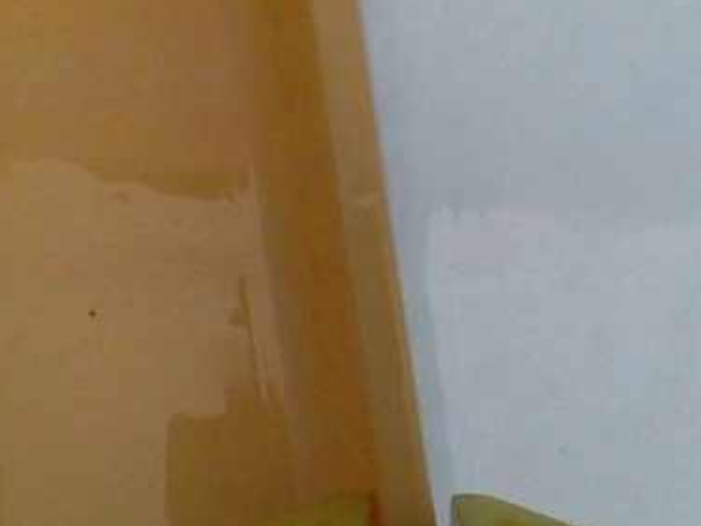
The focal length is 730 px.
The camera's distance to point (87, 160) comes out to 5.1 in.
The camera is separated from point (279, 414) by 5.0 in.
The distance from the camera to point (658, 277) is 5.9 in.
